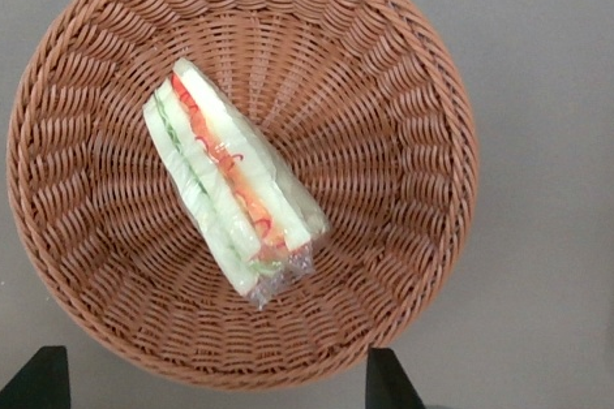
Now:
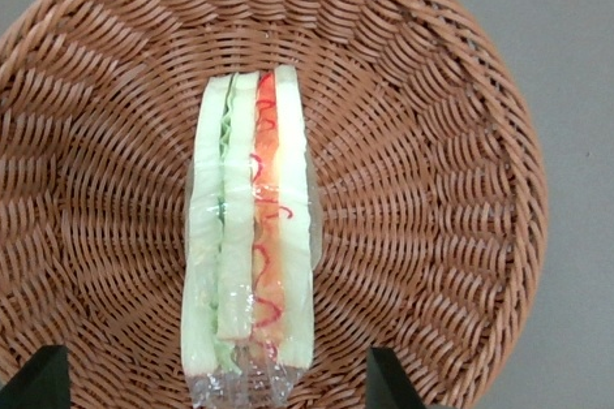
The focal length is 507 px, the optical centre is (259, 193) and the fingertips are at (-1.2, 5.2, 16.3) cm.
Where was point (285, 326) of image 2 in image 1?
[278, 226]
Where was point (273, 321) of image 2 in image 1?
[269, 228]
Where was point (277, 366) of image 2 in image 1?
[291, 254]
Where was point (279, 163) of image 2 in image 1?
[214, 129]
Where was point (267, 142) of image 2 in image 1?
[198, 122]
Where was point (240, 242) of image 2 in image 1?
[223, 195]
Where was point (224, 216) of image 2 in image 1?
[205, 188]
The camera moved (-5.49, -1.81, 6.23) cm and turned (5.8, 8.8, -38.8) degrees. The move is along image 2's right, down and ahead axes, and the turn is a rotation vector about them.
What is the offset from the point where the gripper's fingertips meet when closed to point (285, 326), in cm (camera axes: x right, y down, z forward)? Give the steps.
Match in image 1: (278, 226)
Lens distortion: small
Without the rotation = (278, 226) rotated by (-5.8, -8.8, 38.8) degrees = (163, 254)
Disparity in x = 163 - 285 = -122 px
Pixels from centre = 163 - 259 = -96 px
Depth = (focal length · move right - pixels from centre · move ahead) / disparity = (507 · (-5.49) - (-96) · 6.23) / (-122) = (-2783.43 - (-598.08)) / (-122) = -2185.35 / (-122) = 17.9 cm
Right of the camera = (x - centre x) · depth / focal length = (285 - 259) · 17.9 / 507 = 0.9 cm
Down from the camera = (y - centre y) · depth / focal length = (326 - 193) · 17.9 / 507 = 4.7 cm
Offset = (right, down, depth) - fingertips = (0.9, 4.7, 17.9) - (-1.2, 5.2, 16.3) = (2.1, -0.5, 1.6) cm
Between the fingers? no
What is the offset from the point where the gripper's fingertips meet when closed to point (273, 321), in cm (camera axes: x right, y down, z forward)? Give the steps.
Match in image 1: (269, 228)
Lens distortion: small
Without the rotation = (269, 228) rotated by (-5.8, -8.8, 38.8) degrees = (154, 250)
Disparity in x = 154 - 273 = -119 px
Pixels from centre = 154 - 259 = -105 px
Depth = (focal length · move right - pixels from centre · move ahead) / disparity = (507 · (-5.49) - (-105) · 6.23) / (-119) = (-2783.43 - (-654.15)) / (-119) = -2129.28 / (-119) = 17.9 cm
Right of the camera = (x - centre x) · depth / focal length = (273 - 259) · 17.9 / 507 = 0.5 cm
Down from the camera = (y - centre y) · depth / focal length = (321 - 193) · 17.9 / 507 = 4.5 cm
Offset = (right, down, depth) - fingertips = (0.5, 4.5, 17.9) - (-1.2, 5.2, 16.3) = (1.7, -0.7, 1.6) cm
Between the fingers? no
